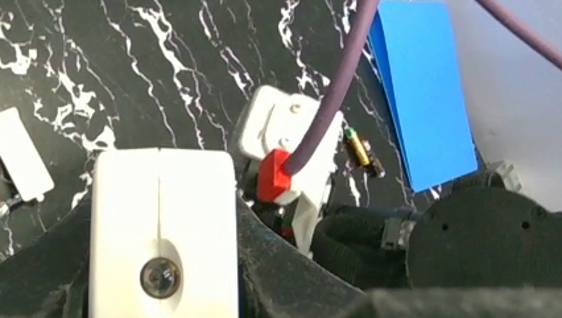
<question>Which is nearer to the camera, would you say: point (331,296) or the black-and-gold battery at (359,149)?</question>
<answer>point (331,296)</answer>
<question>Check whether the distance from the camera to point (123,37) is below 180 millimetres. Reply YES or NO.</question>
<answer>NO</answer>
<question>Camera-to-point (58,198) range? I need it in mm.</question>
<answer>about 378 millimetres</answer>
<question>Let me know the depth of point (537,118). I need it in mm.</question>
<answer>about 807 millimetres</answer>
